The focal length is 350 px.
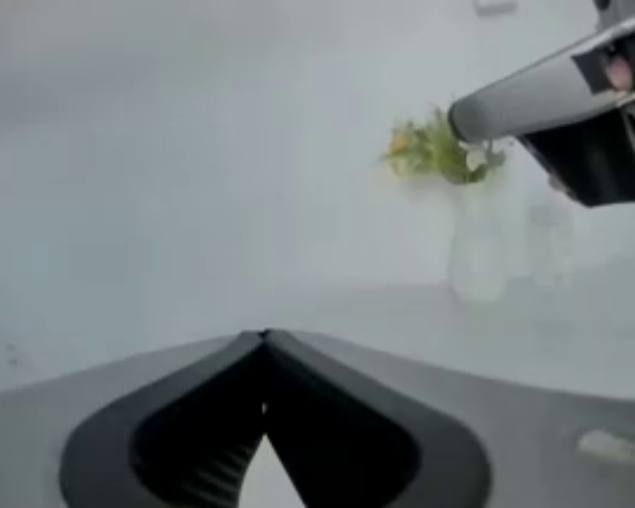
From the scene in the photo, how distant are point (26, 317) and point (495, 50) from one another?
1689 millimetres

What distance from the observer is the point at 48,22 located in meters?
0.87

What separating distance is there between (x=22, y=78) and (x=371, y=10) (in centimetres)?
127.8

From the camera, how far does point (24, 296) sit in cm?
109.6

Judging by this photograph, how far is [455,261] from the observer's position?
2.376 ft

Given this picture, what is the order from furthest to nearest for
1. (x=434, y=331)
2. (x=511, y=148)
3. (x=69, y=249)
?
(x=69, y=249) → (x=434, y=331) → (x=511, y=148)

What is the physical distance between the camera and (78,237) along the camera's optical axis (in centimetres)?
97.1

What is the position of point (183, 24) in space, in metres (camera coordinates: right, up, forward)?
(-0.351, 0.599, 0.758)

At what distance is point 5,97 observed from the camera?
3.203ft

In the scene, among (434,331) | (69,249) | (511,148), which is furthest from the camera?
(69,249)

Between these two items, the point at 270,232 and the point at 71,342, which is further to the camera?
the point at 71,342

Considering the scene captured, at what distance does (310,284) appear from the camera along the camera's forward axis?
0.81m

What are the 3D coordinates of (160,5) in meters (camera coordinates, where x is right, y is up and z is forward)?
(-0.436, 0.681, 0.760)

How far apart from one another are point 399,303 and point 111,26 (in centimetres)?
111.6

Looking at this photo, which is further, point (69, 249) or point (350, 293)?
point (69, 249)

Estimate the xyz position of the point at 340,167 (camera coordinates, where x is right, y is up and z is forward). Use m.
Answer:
(0.052, 0.184, 0.745)

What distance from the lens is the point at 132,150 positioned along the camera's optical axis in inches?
34.03

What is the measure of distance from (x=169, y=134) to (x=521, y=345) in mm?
957

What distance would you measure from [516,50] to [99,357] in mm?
1404

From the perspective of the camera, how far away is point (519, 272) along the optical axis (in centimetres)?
69.9

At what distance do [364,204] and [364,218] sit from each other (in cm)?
3.0

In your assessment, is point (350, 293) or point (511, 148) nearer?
point (511, 148)

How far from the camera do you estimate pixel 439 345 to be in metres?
0.76
